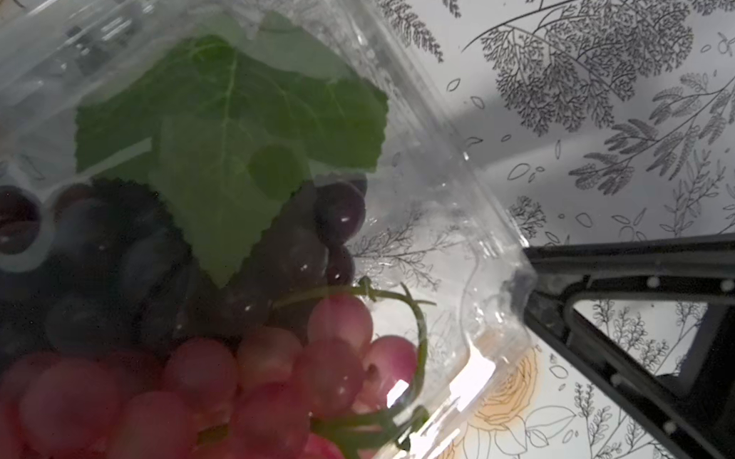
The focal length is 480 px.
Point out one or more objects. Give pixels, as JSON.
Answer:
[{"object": "green leaf", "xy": [229, 131]}]

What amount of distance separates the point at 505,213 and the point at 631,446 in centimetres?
12.4

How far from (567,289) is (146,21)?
0.153 meters

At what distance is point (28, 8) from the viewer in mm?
145

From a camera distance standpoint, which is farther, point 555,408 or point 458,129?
point 555,408

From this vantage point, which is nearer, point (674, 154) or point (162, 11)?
point (162, 11)

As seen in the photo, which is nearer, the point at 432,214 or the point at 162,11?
the point at 162,11

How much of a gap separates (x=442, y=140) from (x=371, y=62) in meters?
0.039

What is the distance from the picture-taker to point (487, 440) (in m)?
0.204

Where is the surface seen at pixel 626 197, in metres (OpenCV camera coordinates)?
(0.117, -0.013, 0.217)

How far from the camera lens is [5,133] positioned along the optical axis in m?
0.146

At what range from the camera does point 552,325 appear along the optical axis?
13.8 centimetres

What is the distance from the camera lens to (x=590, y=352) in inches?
5.28

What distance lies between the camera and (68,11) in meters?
0.149

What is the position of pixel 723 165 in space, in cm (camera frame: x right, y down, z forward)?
(17.2, -2.9, 23.3)

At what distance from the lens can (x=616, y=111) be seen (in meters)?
0.212

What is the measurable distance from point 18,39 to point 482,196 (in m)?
0.167

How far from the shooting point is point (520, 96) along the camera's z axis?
197mm
